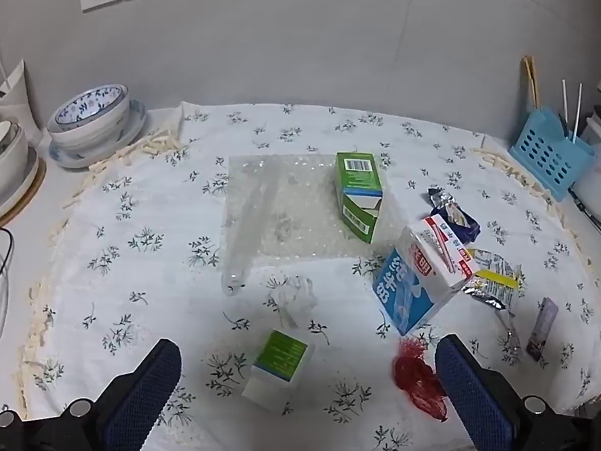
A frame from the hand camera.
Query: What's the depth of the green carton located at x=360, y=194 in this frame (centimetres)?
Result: around 34.7 centimetres
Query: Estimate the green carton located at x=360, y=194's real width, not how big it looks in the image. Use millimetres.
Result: around 51 millimetres
